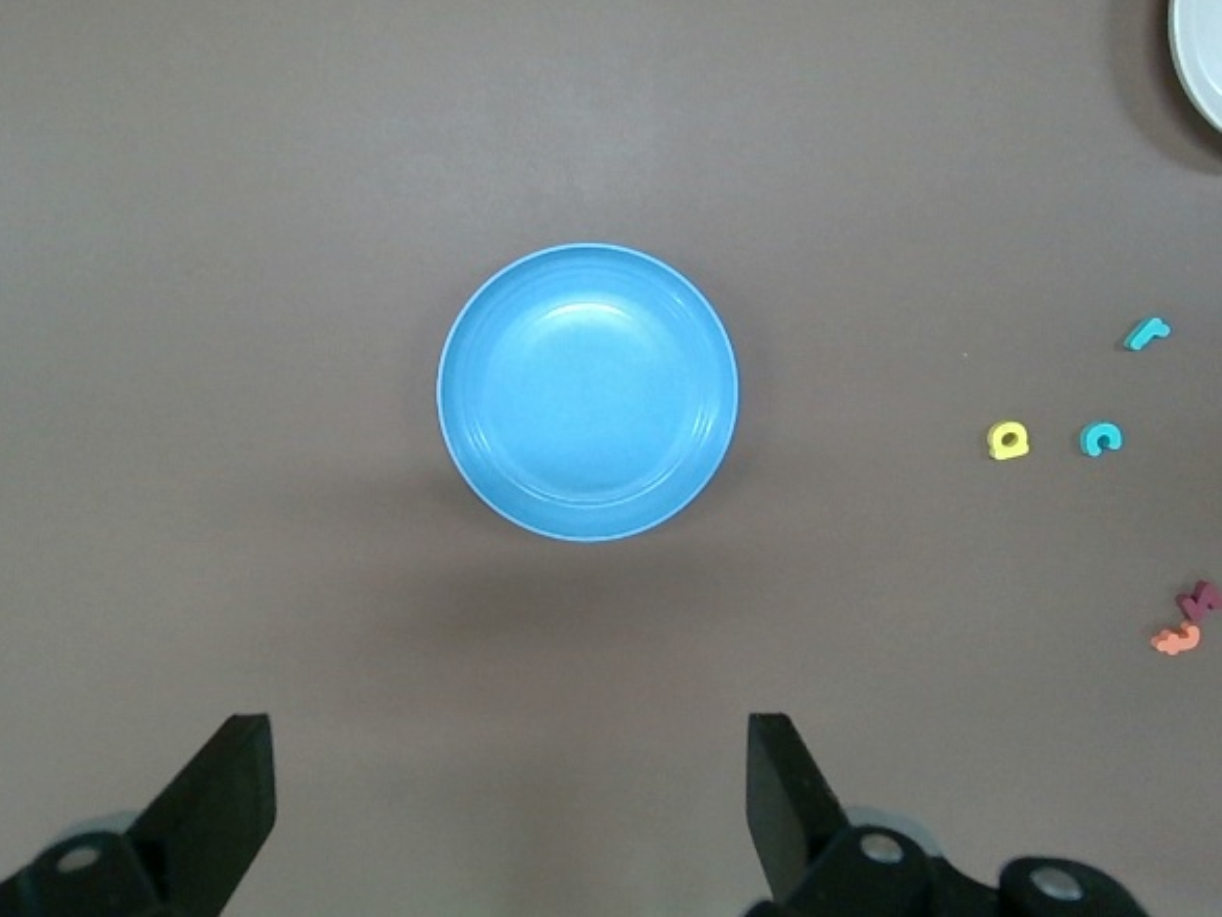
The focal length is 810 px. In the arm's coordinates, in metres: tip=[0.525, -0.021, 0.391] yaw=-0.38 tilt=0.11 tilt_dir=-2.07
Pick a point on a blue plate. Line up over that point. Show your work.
Blue plate: at (589, 391)
Spot straight below the gripper: (555, 405)
Gap right in the picture ~ 0.022 m
Gap up in the picture ~ 0.009 m
Picture right, in the arm's axes = (cos(yaw), sin(yaw)) = (cos(-0.38), sin(-0.38)) = (0.929, -0.371)
Picture up, in the arm's axes = (-sin(yaw), cos(yaw)) = (0.371, 0.929)
Move = gap right * picture right + gap up * picture up = 0.022 * (0.929, -0.371) + 0.009 * (0.371, 0.929) = (0.024, 0.000) m
Target = tip + move = (0.525, -0.021) + (0.024, 0.000) = (0.549, -0.021) m
Length of the move = sqrt(0.024**2 + 0.000**2) = 0.024 m
Lined up before moving (within 0.02 m)? 0.024 >= 0.02, so no
